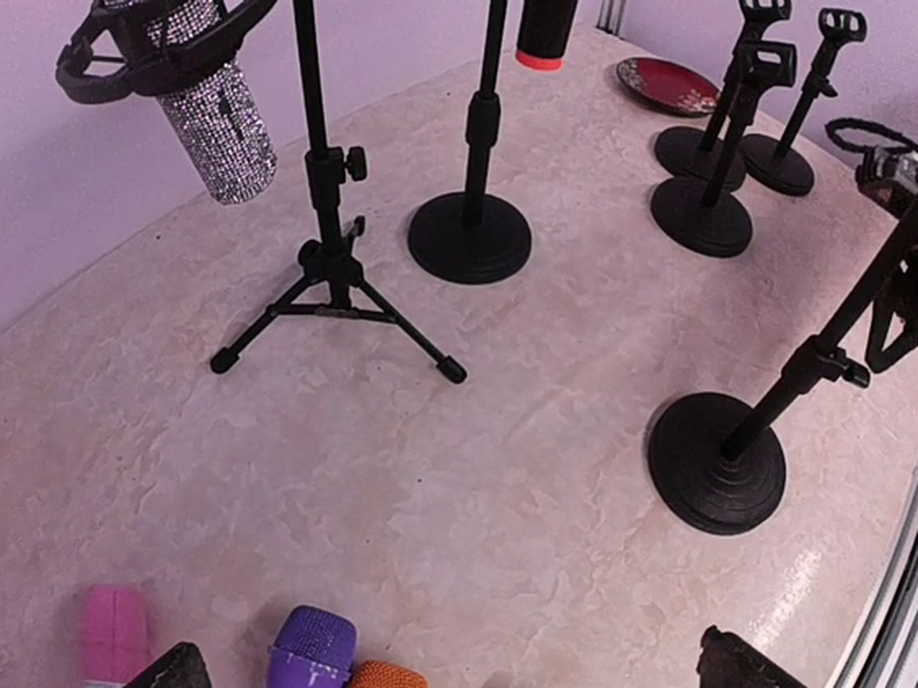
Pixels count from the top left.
1. If this photo were cropped to just its right half, would most of the silver glitter microphone survive the crop?
Options: yes | no
no
2. Suppose the silver glitter microphone gets bumped rightward in the photo. Does that move it toward the centre?
Options: yes | no
yes
